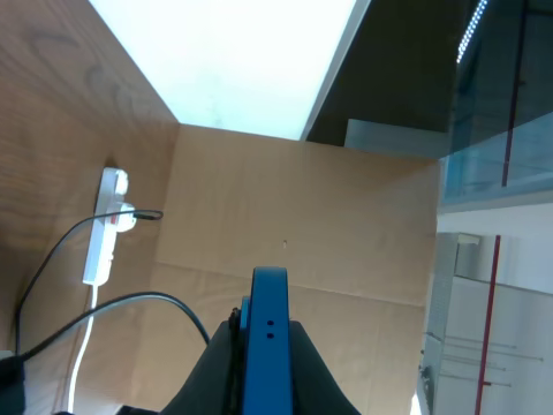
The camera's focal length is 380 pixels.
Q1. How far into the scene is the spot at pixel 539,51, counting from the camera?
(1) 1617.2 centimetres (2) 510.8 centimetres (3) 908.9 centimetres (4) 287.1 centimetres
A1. 4

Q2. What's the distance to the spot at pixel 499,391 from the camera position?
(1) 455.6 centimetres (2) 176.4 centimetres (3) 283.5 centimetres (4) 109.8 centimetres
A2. 3

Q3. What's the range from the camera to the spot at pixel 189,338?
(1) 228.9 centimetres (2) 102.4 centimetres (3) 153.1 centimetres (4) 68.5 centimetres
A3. 2

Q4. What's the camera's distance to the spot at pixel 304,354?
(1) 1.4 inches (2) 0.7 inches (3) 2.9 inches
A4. 3

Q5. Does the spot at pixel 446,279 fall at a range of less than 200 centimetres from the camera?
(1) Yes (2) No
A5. 2

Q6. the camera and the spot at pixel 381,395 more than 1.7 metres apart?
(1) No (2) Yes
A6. 1

